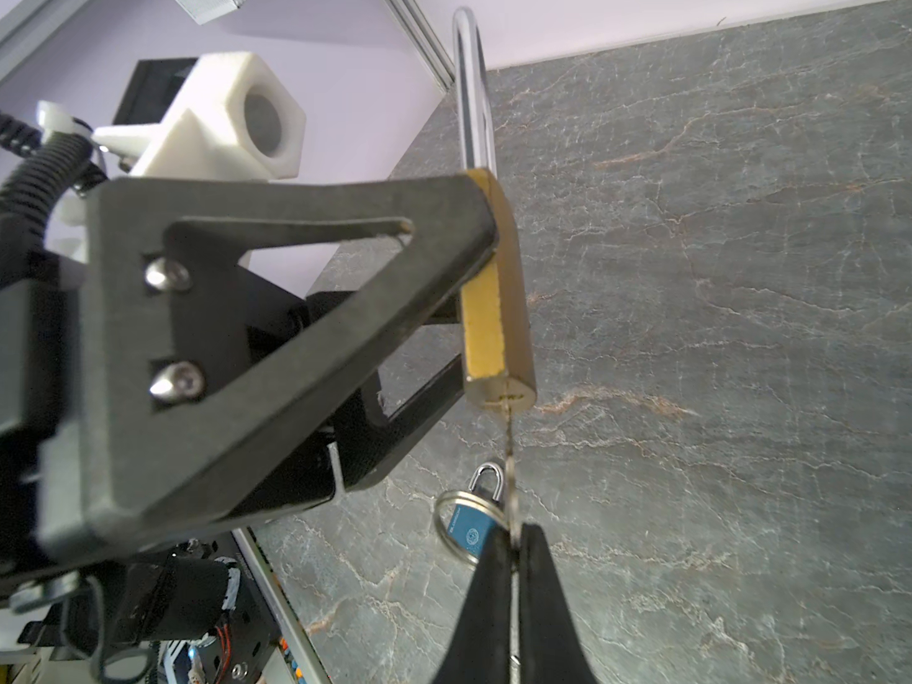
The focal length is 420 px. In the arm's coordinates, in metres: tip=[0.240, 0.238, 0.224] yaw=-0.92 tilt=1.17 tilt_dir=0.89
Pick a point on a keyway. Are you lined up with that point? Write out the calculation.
Keyway: pixel (503, 398)
Where the gripper would land if lowered vertically: (687, 606)
Offset right in the picture ≈ 0.013 m (measured parallel to the ground, though from here the point appears left of the landing spot)
Offset up in the picture ≈ 0.023 m
Picture right, in the arm's axes = (cos(yaw), sin(yaw)) = (cos(-0.92), sin(-0.92)) = (0.606, -0.796)
Picture up, in the arm's axes = (-sin(yaw), cos(yaw)) = (0.796, 0.606)
Move = offset right * picture right + offset up * picture up = 0.013 * (0.606, -0.796) + 0.023 * (0.796, 0.606) = (0.026, 0.004) m
Target = tip + move = (0.240, 0.238) + (0.026, 0.004) = (0.266, 0.242) m
Distance to move = sqrt(0.026^2 + 0.004^2) = 0.026 m
Lined up (within 0.02 m)? 0.026 >= 0.02, so no
